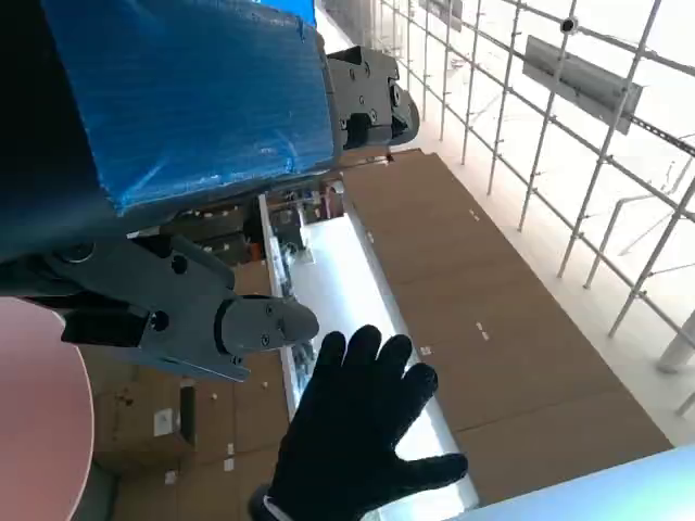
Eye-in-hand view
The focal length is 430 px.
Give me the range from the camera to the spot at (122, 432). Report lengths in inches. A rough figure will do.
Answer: ~72 in
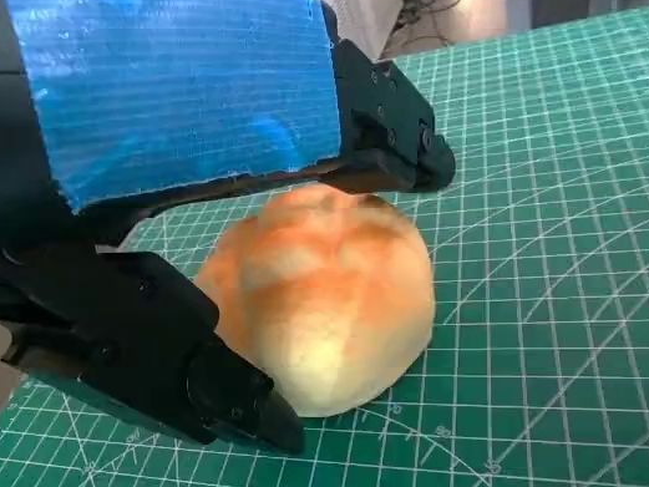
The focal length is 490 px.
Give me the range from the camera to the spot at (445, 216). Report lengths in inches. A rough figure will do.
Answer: ~8 in
